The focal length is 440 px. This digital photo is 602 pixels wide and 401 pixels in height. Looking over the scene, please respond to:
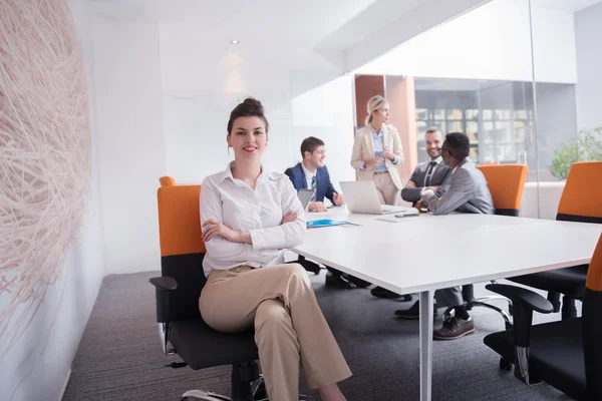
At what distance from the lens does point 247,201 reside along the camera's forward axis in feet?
6.86

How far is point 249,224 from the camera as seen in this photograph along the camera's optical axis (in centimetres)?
206

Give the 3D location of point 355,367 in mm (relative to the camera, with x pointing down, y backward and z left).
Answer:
(957, -2521, -313)

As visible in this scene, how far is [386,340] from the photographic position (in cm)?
292

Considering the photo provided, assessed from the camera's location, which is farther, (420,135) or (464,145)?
(420,135)

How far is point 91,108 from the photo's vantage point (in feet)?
16.5

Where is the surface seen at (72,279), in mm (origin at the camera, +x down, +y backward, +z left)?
(518, -2896, 1503)

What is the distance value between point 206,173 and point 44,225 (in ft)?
15.5

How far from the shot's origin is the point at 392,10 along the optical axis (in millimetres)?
5863

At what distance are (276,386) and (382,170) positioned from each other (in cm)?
406

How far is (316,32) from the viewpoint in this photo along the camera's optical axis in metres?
6.51

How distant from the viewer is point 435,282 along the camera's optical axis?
1364 millimetres

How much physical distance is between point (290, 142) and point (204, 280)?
5.49m

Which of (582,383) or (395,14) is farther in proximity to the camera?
(395,14)

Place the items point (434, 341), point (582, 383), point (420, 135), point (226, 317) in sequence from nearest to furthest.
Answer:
point (582, 383)
point (226, 317)
point (434, 341)
point (420, 135)

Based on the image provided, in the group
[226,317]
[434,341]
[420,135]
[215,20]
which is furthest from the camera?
[420,135]

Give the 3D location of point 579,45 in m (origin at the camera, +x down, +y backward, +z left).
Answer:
(-1.68, -4.78, -3.03)

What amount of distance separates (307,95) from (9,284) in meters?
6.42

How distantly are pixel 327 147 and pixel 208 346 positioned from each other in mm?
6333

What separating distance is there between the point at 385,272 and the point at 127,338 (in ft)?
7.96

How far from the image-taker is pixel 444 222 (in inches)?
109

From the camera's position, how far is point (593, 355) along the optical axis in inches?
45.5

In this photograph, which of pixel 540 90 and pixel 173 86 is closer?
pixel 540 90
